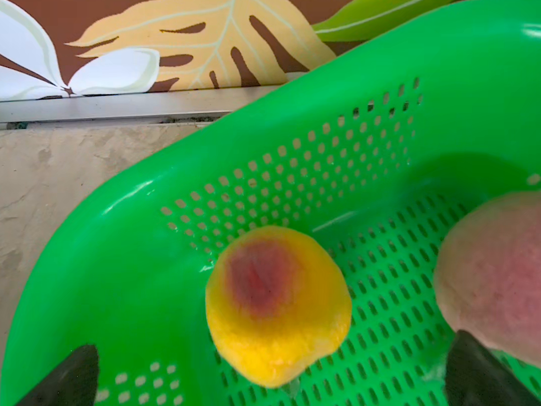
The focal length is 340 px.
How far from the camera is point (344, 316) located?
163 mm

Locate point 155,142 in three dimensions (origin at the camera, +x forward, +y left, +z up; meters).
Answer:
(0.257, 0.091, 0.045)

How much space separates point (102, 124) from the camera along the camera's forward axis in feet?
0.904

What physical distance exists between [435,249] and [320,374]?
0.092 meters

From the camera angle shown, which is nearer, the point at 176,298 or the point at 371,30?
the point at 176,298

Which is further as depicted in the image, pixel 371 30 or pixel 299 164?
pixel 371 30

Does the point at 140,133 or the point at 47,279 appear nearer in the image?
the point at 47,279

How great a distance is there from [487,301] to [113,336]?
0.160 metres

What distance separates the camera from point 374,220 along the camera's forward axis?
8.38 inches

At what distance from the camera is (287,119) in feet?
0.463

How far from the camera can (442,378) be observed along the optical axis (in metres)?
0.179

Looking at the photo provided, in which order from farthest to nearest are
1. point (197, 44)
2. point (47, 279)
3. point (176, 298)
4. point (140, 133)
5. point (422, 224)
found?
point (140, 133) → point (197, 44) → point (422, 224) → point (176, 298) → point (47, 279)

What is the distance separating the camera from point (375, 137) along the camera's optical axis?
0.564ft

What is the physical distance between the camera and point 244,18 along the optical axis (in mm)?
216

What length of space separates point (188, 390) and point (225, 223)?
3.53 inches

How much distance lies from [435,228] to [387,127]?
0.073 m

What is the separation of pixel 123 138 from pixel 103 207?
0.145m

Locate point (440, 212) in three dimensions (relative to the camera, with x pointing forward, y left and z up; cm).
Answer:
(20.8, -10.0, -0.4)

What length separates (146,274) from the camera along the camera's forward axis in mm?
163

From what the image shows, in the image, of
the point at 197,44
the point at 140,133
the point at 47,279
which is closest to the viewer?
the point at 47,279

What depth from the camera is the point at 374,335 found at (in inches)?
7.73

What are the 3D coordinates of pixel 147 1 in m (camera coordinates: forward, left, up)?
(0.205, 0.081, 0.124)

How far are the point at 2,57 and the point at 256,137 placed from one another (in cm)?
26.7
